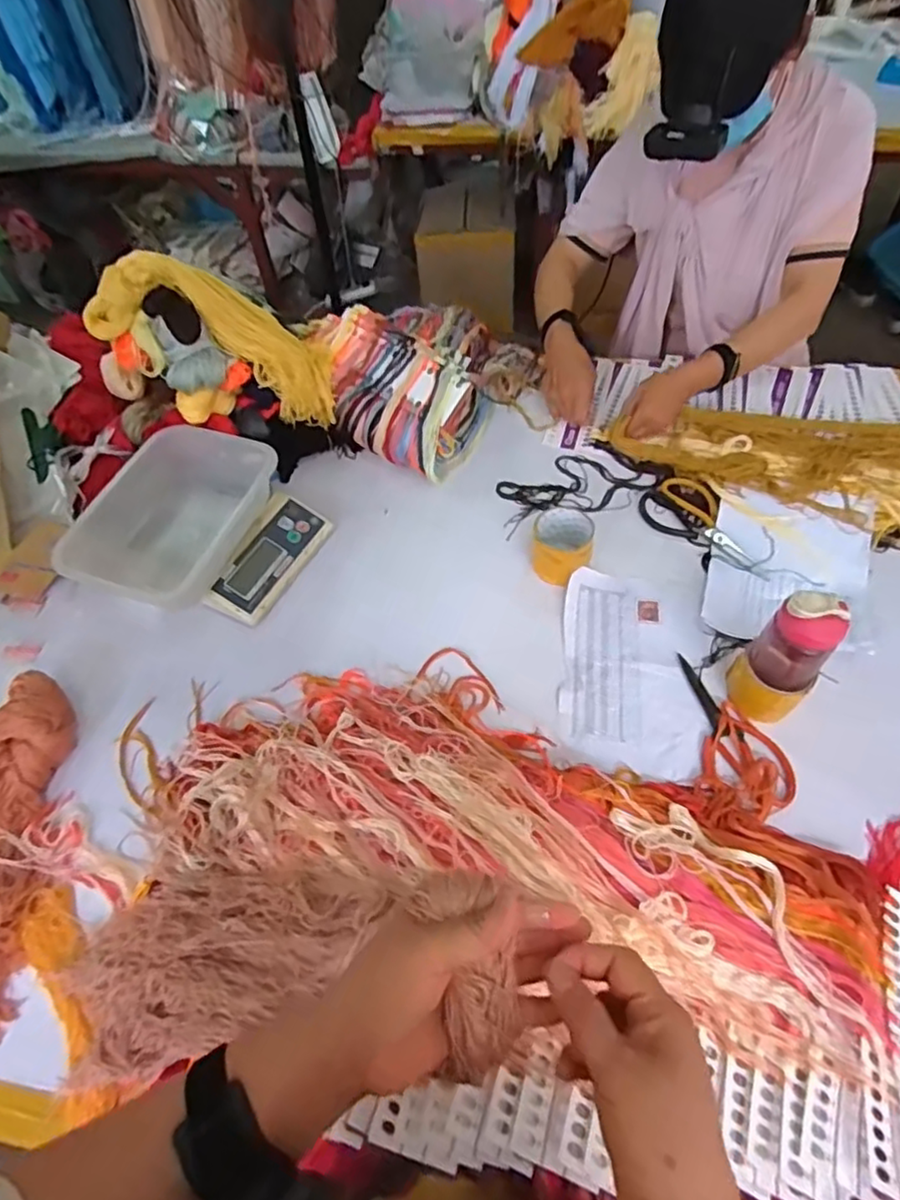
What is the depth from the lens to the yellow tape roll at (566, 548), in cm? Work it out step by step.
Edges: (562, 509), (562, 587)
Actual size across the line of sight ≈ 11.0 cm
Apparent size = 587 - 509 = 78 px
Focal length ≈ 640 px
Depth = focal length × actual size / apparent size = 640 × 11.0 / 78 = 90.3 cm
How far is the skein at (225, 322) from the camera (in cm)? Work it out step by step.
Edges: (98, 283), (331, 384)
Actual size across the line of sight ≈ 38.2 cm
Apparent size = √((331 - 98)² + (384 - 283)²) = 254 px
Depth = focal length × actual size / apparent size = 640 × 38.2 / 254 = 96.3 cm
